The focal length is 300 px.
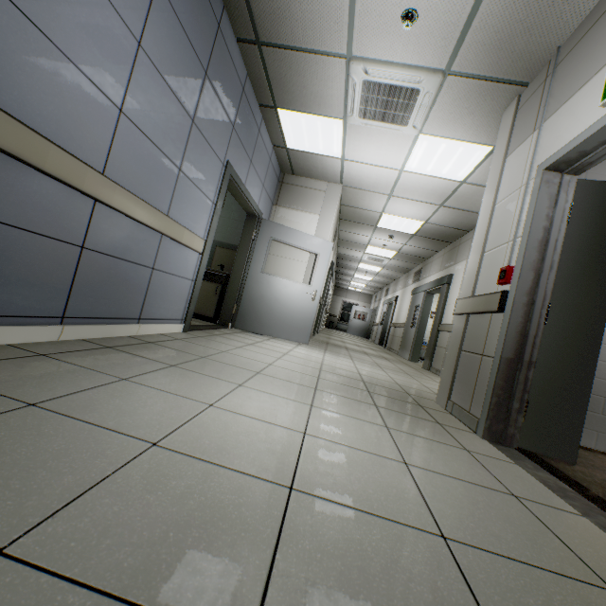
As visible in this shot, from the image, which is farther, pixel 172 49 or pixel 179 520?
pixel 172 49

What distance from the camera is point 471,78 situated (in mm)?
3062

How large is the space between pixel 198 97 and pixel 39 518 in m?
3.34

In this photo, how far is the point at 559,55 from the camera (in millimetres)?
2553

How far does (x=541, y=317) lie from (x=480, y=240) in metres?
1.16

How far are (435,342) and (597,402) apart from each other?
14.0 ft

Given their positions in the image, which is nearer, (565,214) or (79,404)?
(79,404)

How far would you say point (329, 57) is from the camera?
3.23 m

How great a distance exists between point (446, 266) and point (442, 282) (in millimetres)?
673

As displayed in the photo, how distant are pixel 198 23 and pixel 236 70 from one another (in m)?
0.87

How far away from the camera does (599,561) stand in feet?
3.42

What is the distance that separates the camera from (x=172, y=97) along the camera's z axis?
255 centimetres

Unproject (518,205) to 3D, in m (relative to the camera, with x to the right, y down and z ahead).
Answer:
(1.85, -0.83, 2.60)

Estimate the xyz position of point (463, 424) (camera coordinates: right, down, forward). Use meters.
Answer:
(1.36, 1.03, 2.56)

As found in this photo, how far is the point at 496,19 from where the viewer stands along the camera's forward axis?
247 centimetres

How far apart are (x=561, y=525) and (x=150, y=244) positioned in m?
3.20

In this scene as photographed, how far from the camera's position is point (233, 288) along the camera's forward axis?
5375mm

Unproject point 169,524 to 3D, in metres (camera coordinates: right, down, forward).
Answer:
(-0.32, 0.53, 0.73)

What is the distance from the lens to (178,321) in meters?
3.58

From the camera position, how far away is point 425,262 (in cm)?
1002

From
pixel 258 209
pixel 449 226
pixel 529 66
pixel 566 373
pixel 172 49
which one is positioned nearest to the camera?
pixel 566 373

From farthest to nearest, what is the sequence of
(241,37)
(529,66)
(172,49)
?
(241,37), (529,66), (172,49)

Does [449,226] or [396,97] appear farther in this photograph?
[449,226]
